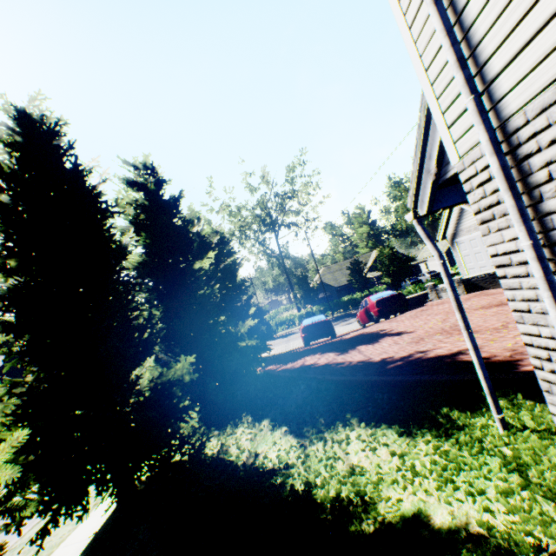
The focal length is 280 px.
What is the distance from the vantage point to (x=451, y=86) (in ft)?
8.77

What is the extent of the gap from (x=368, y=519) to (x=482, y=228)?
3.75 m

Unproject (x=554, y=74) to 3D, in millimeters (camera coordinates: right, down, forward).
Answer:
(1813, -1335, 1821)

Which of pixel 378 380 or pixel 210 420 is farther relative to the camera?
pixel 210 420

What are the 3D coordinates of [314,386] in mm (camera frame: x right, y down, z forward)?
(979, 2936, 7547)

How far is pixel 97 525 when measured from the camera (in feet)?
23.8

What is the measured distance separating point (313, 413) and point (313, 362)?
367cm

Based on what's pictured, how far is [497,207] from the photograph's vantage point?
8.52 feet

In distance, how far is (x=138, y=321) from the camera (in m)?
6.83

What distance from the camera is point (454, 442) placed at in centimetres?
389

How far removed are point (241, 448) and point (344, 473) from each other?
9.85 feet

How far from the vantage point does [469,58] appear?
7.84 feet

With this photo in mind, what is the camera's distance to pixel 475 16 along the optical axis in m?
2.22

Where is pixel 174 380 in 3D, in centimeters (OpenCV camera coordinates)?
(-237, 235, 635)

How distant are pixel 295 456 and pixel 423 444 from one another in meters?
2.36

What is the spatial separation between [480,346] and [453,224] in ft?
49.7

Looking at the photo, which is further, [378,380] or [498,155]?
[378,380]

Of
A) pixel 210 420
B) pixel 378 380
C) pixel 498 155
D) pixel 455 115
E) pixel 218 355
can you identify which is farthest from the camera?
pixel 218 355

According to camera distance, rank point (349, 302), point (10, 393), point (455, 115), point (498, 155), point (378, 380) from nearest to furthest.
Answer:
1. point (498, 155)
2. point (455, 115)
3. point (10, 393)
4. point (378, 380)
5. point (349, 302)

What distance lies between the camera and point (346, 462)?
15.2 feet

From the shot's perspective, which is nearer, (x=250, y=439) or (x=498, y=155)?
(x=498, y=155)

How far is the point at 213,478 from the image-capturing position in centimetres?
562

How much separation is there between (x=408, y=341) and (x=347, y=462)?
206 inches
